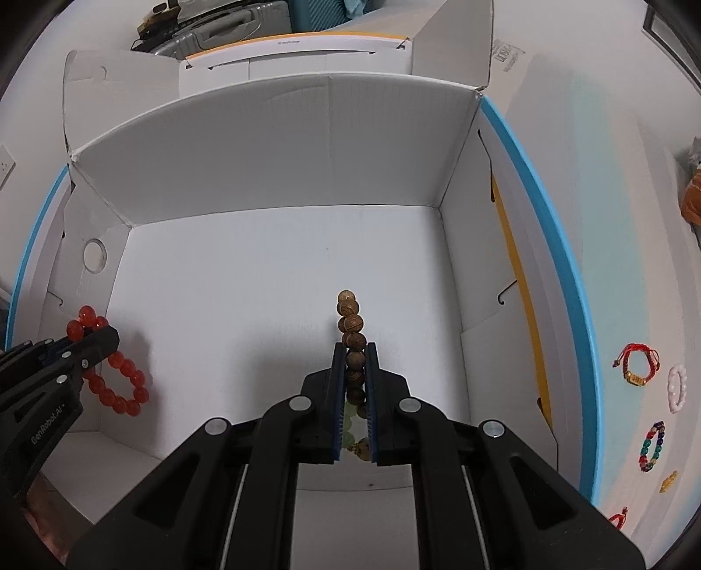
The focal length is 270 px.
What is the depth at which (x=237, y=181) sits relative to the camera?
0.619 ft

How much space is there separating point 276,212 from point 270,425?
191 mm

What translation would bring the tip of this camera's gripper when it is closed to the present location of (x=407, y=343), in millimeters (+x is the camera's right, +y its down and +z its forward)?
(33, 3, 52)

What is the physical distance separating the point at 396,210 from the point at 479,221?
0.087 m

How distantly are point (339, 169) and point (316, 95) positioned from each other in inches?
2.53

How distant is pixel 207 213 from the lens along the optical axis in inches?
8.62

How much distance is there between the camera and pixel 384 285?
0.648ft

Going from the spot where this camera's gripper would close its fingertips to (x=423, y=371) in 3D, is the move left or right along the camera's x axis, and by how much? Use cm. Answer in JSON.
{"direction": "right", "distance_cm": 4.4}

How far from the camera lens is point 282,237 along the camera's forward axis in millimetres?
211

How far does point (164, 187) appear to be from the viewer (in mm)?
179

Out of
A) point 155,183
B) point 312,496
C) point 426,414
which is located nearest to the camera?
point 426,414

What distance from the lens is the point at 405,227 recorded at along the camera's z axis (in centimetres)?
21.8

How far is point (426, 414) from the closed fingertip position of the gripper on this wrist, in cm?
6.0

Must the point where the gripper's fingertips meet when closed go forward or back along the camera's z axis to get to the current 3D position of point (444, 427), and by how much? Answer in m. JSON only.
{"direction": "back", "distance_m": 0.063}

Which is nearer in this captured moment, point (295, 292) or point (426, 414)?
point (426, 414)

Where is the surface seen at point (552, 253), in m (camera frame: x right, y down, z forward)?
(0.076, -0.013, 0.086)

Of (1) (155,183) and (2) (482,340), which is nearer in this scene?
(2) (482,340)

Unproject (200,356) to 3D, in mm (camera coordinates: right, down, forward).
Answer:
(-117, 52, 172)

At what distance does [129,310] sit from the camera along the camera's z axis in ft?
0.599

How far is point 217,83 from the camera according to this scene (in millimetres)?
266

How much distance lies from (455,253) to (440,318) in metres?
0.052

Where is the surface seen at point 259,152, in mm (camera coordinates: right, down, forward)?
(-70, -95, 166)

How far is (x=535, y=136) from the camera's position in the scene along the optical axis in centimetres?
31.4

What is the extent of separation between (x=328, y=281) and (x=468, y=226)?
10.7cm

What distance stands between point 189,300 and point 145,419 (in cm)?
11.2

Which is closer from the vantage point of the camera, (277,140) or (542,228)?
(542,228)

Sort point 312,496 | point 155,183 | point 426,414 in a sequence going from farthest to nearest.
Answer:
point 155,183, point 312,496, point 426,414
